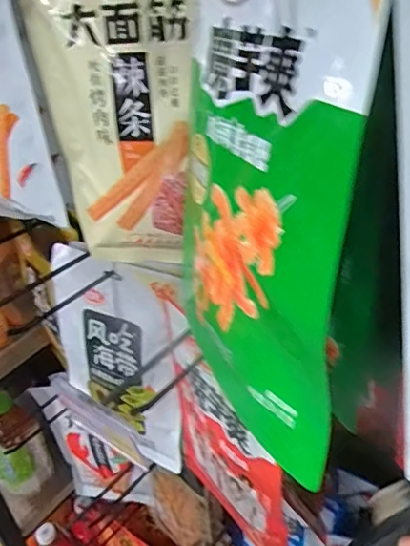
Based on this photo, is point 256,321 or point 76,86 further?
point 76,86

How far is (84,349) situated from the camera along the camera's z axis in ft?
2.105

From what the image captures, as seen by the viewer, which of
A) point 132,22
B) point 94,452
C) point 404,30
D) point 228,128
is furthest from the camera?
point 94,452

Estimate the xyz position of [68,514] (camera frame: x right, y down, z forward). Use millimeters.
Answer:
(-306, 538, 1233)

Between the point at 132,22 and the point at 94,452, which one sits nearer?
the point at 132,22

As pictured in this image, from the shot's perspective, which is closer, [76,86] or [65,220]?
[76,86]

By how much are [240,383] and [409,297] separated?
107mm

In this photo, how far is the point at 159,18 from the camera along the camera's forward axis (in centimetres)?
31.7

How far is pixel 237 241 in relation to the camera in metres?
0.248

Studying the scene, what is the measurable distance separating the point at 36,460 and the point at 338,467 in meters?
0.539

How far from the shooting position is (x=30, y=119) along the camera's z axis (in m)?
0.378

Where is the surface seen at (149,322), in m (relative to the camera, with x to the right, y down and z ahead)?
(-0.059, 0.051, 0.567)

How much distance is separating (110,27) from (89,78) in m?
0.039

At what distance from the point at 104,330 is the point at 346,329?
0.400 m

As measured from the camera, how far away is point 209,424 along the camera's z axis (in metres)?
0.515

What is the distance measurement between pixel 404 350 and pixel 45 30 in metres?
0.289

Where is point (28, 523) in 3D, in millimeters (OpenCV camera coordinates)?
(-308, 434, 962)

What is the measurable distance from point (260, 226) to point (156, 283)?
0.328 m

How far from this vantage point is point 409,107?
166mm

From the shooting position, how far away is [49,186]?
415 mm

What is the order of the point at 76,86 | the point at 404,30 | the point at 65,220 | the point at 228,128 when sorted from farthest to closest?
1. the point at 65,220
2. the point at 76,86
3. the point at 228,128
4. the point at 404,30

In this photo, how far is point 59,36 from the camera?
340mm

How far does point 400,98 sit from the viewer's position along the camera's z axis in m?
0.165
